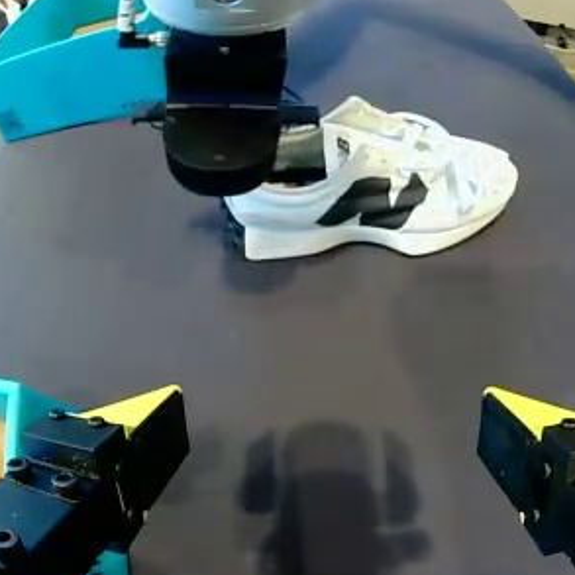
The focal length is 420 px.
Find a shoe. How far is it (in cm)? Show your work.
Location: (407, 187)
Edge pixels: (368, 102), (372, 241)
Apparent size = √((372 - 368)² + (241 - 102)²) = 139 px
Real size ≈ 12.5 cm
Distance from the camera = focal length × real size / apparent size = 420 × 12.5 / 139 = 37.8 cm
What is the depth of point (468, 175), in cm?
37.3
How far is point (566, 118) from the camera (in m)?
0.528
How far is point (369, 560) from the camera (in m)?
0.242
